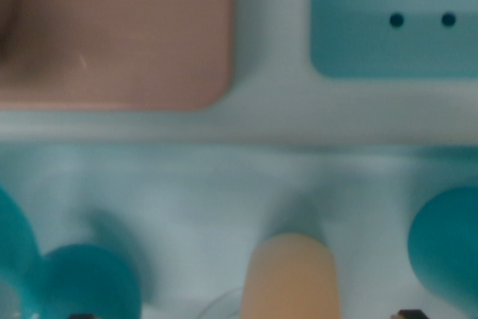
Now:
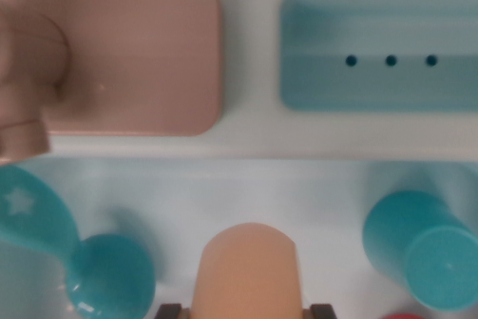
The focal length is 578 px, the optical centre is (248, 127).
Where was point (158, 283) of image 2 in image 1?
[145, 306]
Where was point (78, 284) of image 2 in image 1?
[36, 312]
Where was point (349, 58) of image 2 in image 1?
[394, 16]
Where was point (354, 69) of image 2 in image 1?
[402, 31]
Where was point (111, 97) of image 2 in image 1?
[76, 55]
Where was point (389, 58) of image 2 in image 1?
[446, 16]
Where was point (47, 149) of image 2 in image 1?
out of view
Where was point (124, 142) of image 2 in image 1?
[96, 120]
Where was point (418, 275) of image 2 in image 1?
out of view
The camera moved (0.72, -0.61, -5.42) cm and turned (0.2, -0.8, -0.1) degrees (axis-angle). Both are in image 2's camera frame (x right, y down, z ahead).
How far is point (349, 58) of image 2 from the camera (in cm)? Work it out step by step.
In image 1: (394, 16)
Lens distortion: small
Corrected for the turn = (394, 16) rotated by (-0.2, 0.8, 0.1) degrees = (403, 18)
Disparity in x = 403 − 349 = 54 px
Pixels from centre = 403 − 248 = 155 px
Depth = (focal length × move right − pixels from centre × move ahead) ÷ disparity = (578 × 0.72 − 155 × (-5.42)) ÷ 54 = (416.16 − (-840.1)) ÷ 54 = 1256.26 ÷ 54 = 23.3 cm
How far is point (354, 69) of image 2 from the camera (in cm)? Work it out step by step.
In image 1: (402, 31)
Lens distortion: small
Corrected for the turn = (402, 31) rotated by (-0.2, 0.8, 0.1) degrees = (411, 33)
Disparity in x = 411 − 354 = 57 px
Pixels from centre = 411 − 248 = 163 px
Depth = (focal length × move right − pixels from centre × move ahead) ÷ disparity = (578 × 0.72 − 163 × (-5.42)) ÷ 57 = (416.16 − (-883.46)) ÷ 57 = 1299.62 ÷ 57 = 22.8 cm
